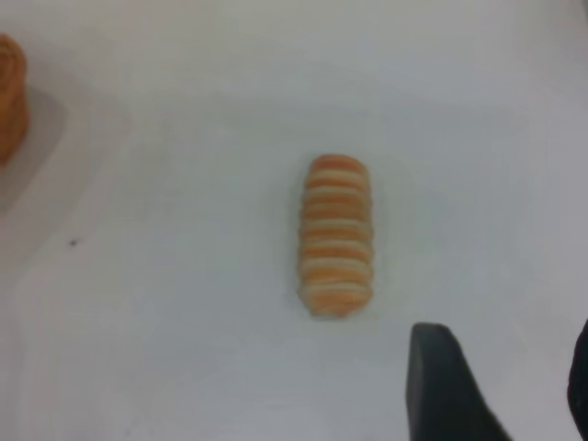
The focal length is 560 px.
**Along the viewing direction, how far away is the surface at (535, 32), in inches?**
23.7 inches

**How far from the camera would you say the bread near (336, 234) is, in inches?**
18.2 inches

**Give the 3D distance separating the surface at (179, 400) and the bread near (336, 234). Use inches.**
7.2 inches

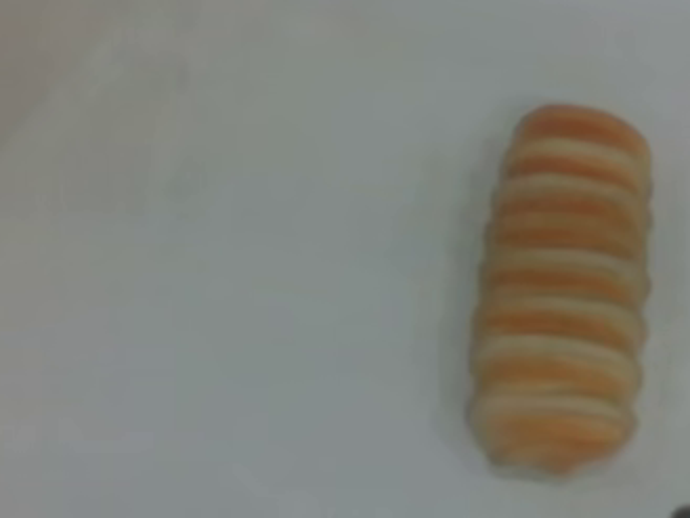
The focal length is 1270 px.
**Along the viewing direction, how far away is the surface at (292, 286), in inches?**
19.7 inches

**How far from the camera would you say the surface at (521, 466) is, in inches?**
18.5 inches

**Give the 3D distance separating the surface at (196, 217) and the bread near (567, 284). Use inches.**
6.0 inches

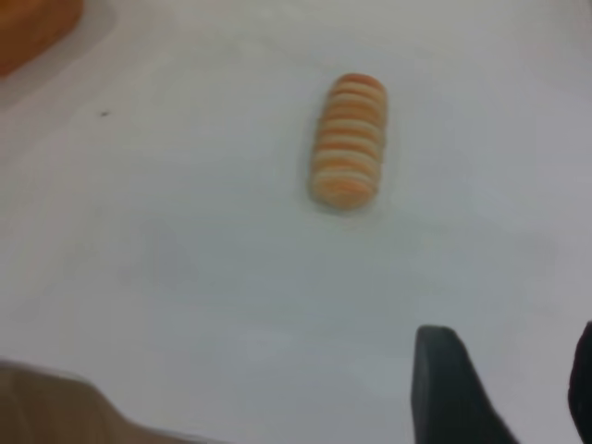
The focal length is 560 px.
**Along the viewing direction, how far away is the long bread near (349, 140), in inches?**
19.3 inches

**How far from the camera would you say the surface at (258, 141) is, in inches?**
20.9 inches

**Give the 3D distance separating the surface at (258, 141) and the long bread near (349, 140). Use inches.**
3.6 inches

